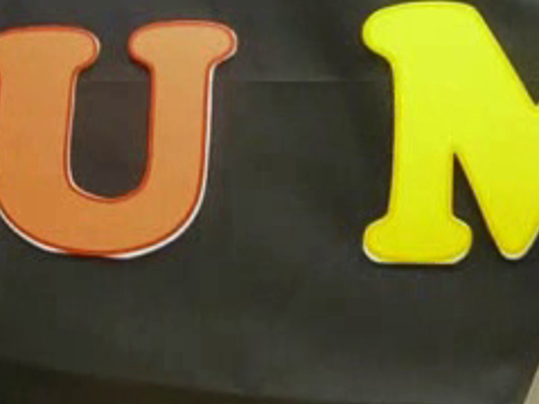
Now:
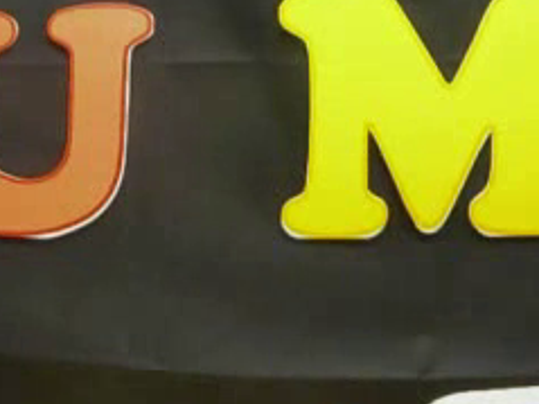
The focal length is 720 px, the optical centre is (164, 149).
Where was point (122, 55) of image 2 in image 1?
[204, 73]
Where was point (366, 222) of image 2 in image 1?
[450, 246]
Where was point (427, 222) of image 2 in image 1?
[512, 247]
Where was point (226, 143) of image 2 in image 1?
[310, 164]
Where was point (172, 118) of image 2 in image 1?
[255, 138]
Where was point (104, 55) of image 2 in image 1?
[186, 73]
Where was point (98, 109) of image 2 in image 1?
[179, 128]
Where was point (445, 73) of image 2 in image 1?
[532, 94]
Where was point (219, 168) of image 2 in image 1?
[302, 189]
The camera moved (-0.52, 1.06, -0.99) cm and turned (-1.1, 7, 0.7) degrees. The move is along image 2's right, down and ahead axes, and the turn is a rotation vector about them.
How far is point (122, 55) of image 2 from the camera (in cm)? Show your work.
Match in image 1: (204, 73)
Lens distortion: too large to triangulate
Depth ~ 85.5 cm
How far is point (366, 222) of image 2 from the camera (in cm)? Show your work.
Match in image 1: (450, 246)
Lens distortion: too large to triangulate
Depth ~ 79.8 cm
